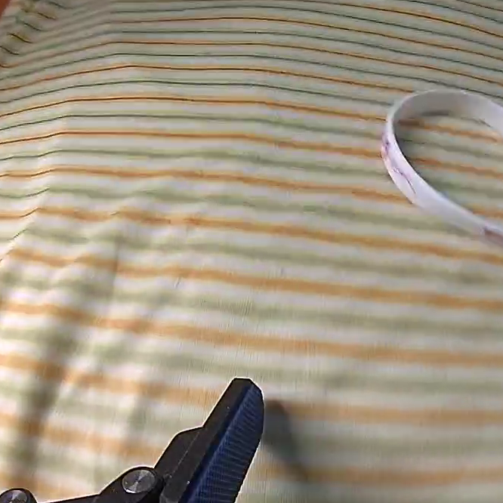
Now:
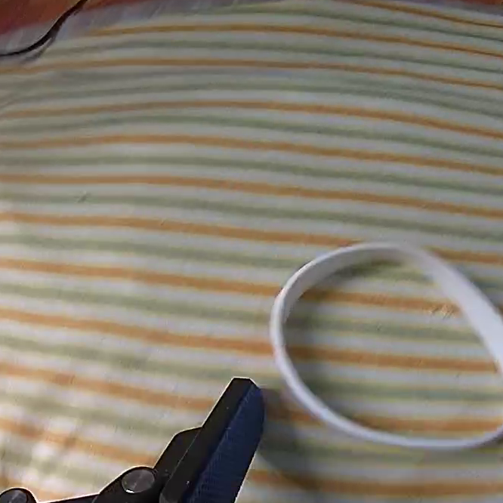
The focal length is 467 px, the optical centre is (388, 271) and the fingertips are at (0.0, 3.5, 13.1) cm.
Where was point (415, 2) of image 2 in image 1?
out of view
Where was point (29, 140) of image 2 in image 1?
[144, 18]
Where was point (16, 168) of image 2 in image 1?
[134, 35]
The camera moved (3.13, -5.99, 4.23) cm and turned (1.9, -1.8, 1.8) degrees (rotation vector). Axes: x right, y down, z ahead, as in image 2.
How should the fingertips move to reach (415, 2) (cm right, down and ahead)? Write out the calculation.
Match in image 1: out of view, so can't triangulate
Depth by eye ≈ 19.6 cm
Right of the camera ≈ 1.2 cm
Down from the camera ≈ -12.9 cm
From the fingertips = (right, down, depth) - fingertips = (1.2, -12.9, 19.6) - (0.0, 3.5, 13.1) = (1.2, -16.4, 6.5) cm
Between the fingers? no
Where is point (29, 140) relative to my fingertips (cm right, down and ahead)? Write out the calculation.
Match in image 1: (144, 18)
Lens distortion: too large to triangulate
Depth by eye ≈ 14.5 cm
Right of the camera ≈ -14.9 cm
Down from the camera ≈ -5.5 cm
From the fingertips = (right, down, depth) - fingertips = (-14.9, -5.5, 14.5) - (0.0, 3.5, 13.1) = (-14.9, -9.0, 1.4) cm
Between the fingers? no
